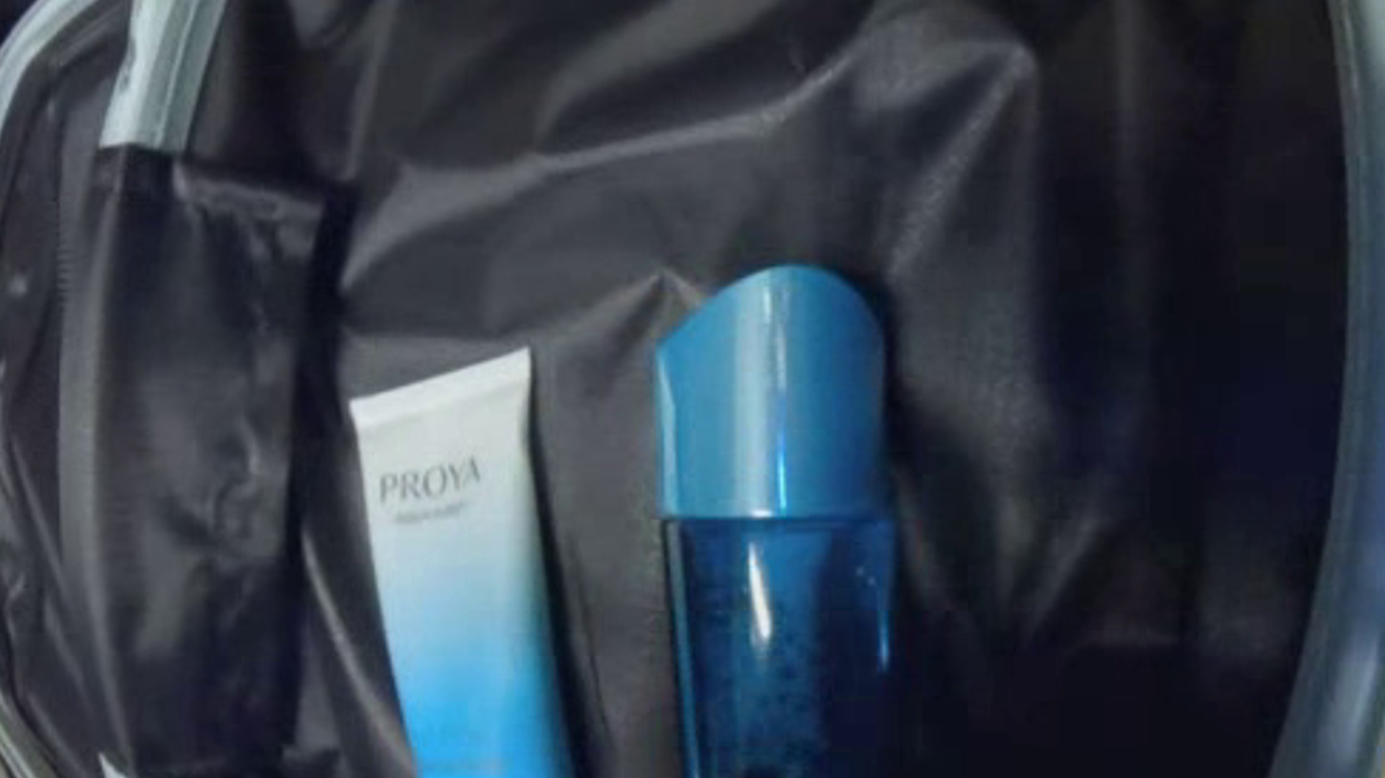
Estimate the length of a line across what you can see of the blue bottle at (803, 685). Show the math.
Real size ≈ 3.3 cm
Endpoints: (679, 692), (894, 680)
Size in the image = √((894 − 679)² + (692 − 680)²) = 215 px
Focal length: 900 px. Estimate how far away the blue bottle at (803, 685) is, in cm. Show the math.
Distance from the camera = focal length × real size / size in the image = 900 × 3.3 / 215 = 13.8 cm
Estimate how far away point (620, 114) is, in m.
0.168
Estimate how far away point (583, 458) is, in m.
0.171
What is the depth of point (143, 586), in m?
0.148
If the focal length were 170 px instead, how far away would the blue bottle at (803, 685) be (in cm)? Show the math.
Distance from the camera = focal length × real size / size in the image = 170 × 3.3 / 215 = 2.6 cm
